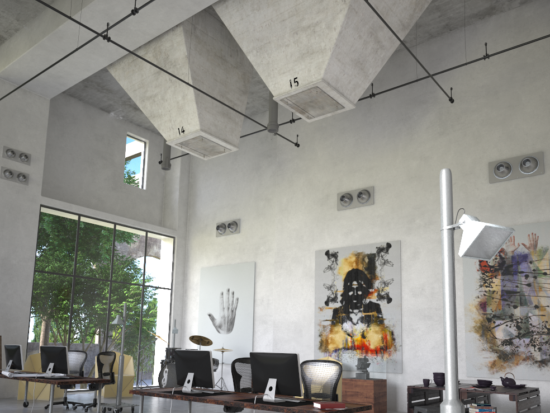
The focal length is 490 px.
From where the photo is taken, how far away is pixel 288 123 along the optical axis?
566 inches

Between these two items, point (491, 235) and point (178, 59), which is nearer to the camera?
point (178, 59)

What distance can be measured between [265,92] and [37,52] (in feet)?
19.3

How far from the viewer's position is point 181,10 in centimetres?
1027

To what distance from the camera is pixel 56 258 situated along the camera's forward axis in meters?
29.1

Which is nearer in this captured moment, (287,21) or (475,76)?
(287,21)

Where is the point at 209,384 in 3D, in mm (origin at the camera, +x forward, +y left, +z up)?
(5991, 829, -2239)

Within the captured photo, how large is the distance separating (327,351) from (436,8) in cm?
804

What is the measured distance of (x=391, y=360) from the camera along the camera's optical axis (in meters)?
10.7

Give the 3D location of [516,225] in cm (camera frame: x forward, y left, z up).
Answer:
(983, -484, -38)

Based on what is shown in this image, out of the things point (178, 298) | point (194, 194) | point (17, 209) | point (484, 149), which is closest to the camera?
point (484, 149)

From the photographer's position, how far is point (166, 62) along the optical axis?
11.1 m

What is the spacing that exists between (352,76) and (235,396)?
6176 mm

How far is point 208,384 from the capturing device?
6.00m

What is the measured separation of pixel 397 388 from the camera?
10445mm

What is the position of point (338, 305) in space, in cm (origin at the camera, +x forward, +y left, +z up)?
(1187, -158, -242)

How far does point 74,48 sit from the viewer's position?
456 inches

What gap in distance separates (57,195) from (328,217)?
7767 millimetres

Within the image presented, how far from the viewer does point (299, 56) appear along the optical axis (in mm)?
9192

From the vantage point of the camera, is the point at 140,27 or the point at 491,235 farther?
the point at 491,235

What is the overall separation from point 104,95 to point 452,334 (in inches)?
581

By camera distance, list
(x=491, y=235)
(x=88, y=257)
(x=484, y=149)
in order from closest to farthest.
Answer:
(x=484, y=149), (x=491, y=235), (x=88, y=257)

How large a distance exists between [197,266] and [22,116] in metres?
6.52
